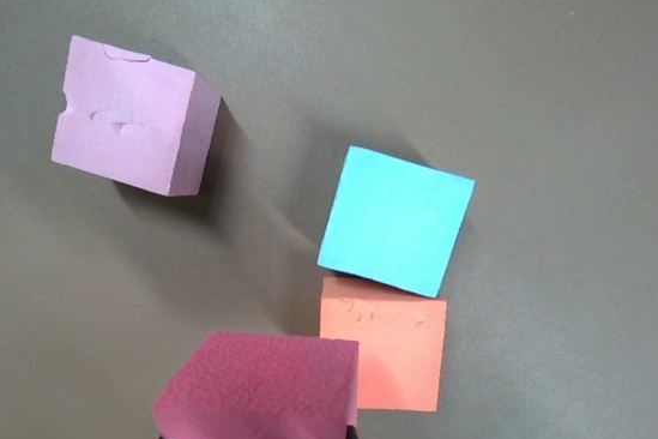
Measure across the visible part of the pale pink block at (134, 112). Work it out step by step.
Physical size ≈ 6.0 cm
Edge pixels: (116, 180), (150, 57)
Apparent size = √((150 − 116)² + (180 − 57)²) = 128 px
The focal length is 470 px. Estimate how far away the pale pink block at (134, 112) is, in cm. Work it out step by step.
Distance = focal length × physical size / apparent size = 470 × 6.0 / 128 = 22.0 cm
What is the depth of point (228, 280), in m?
0.295
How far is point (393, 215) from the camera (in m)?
0.221
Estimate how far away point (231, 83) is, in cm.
27.1
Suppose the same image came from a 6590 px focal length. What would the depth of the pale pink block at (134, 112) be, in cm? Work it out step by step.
Distance = focal length × physical size / apparent size = 6590 × 6.0 / 128 = 308.9 cm
